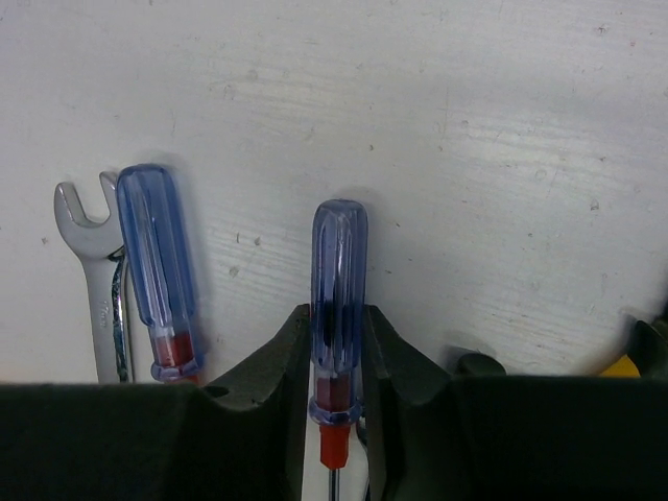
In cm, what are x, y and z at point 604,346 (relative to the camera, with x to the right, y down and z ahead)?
(9.3, 3.3, 14.3)

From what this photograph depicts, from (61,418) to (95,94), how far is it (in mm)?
152

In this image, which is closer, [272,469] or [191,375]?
[272,469]

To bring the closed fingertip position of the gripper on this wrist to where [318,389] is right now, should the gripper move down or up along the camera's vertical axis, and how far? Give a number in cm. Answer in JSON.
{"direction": "down", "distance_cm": 2.6}

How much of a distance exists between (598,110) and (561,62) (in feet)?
0.062

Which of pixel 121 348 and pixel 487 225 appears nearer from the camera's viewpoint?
pixel 487 225

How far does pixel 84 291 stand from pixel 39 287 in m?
0.022

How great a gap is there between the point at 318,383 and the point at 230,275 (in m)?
0.053

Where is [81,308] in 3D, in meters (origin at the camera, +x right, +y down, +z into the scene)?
(-0.110, 0.024, 0.174)

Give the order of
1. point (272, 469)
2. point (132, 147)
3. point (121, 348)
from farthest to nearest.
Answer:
point (121, 348)
point (132, 147)
point (272, 469)

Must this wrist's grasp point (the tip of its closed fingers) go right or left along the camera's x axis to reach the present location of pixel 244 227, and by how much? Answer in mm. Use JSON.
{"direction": "left", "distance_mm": 33}

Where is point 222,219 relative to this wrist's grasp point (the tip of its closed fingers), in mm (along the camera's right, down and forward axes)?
(-42, -36, 5)

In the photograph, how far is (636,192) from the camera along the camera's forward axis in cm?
12.9

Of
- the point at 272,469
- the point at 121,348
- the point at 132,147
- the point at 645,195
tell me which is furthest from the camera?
the point at 121,348

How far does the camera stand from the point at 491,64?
0.417ft

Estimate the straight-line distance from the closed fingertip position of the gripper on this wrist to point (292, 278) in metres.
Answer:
0.022

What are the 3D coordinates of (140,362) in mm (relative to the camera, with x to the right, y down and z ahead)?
(-86, 47, 176)

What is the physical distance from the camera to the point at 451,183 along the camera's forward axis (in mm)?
138

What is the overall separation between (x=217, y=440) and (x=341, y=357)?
0.348 ft

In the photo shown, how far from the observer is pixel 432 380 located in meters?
0.081

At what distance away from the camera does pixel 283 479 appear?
0.206ft

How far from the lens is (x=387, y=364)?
91mm

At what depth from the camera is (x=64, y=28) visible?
14.5cm

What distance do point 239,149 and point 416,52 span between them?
6.8 cm

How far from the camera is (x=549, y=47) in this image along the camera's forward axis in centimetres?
12.3

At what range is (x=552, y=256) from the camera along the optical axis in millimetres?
138

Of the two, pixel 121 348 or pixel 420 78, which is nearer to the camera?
pixel 420 78
